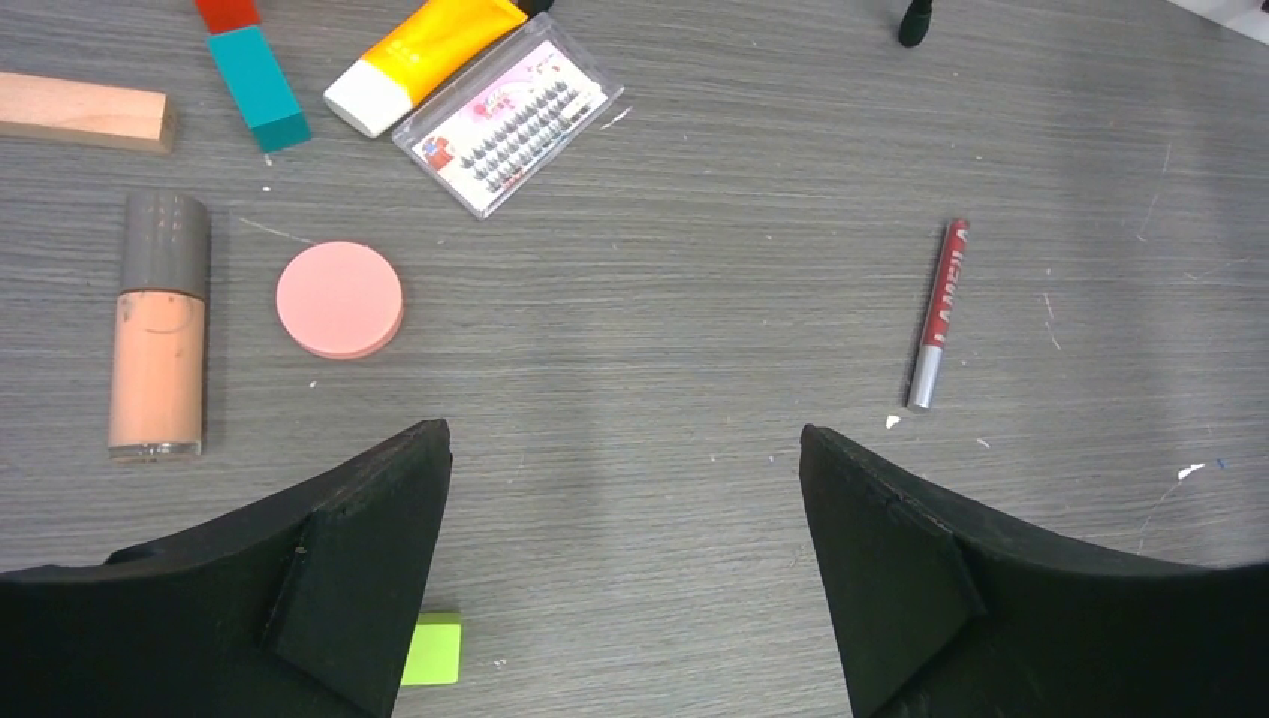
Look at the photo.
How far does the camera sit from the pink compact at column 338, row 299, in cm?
30.0 cm, roughly.
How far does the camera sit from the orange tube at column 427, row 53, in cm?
33.3 cm, roughly.
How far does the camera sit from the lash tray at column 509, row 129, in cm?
35.5 cm, roughly.
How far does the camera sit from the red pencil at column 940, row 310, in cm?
39.5 cm, roughly.
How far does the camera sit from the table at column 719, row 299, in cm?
36.9 cm, roughly.
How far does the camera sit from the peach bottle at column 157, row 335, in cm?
26.8 cm, roughly.
